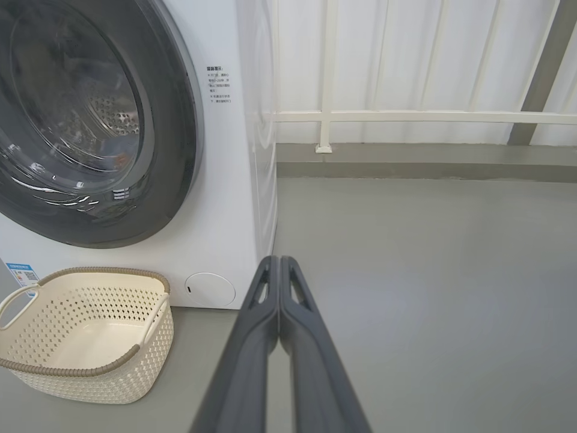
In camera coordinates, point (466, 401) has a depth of 45 centimetres.
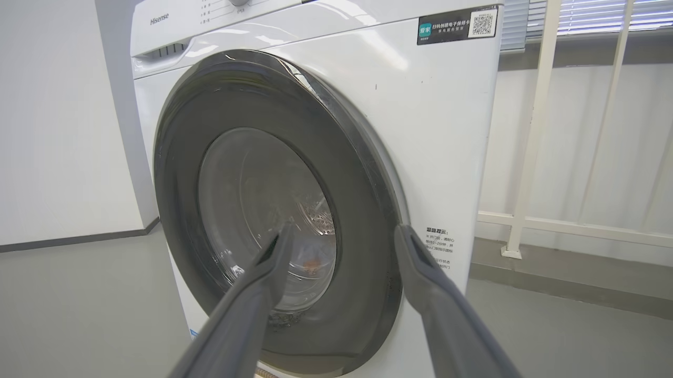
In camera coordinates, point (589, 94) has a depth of 75 centimetres.
